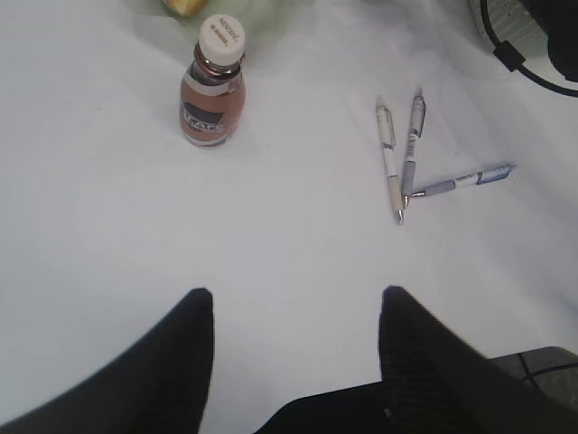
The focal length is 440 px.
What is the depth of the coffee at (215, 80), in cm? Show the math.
Real size ≈ 5.2 cm
Edge pixels: (181, 80), (243, 80)
Size in pixels = 243 − 181 = 62 px
Depth = focal length × real size / size in pixels = 440 × 5.2 / 62 = 36.9 cm
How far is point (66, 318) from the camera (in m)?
0.40
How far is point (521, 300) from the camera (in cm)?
51.3
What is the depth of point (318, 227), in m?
0.47
